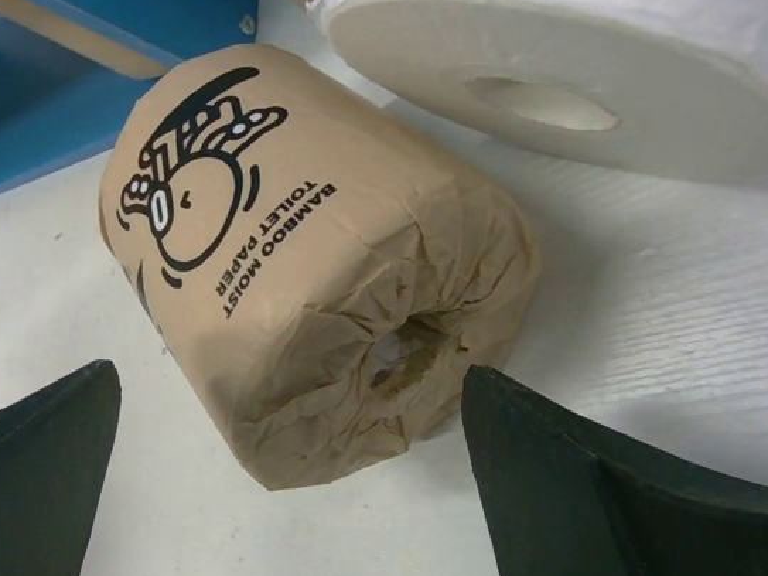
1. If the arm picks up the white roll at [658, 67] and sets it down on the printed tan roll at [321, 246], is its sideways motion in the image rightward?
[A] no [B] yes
A
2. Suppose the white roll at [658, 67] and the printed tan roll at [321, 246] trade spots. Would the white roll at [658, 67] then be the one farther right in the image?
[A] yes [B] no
B
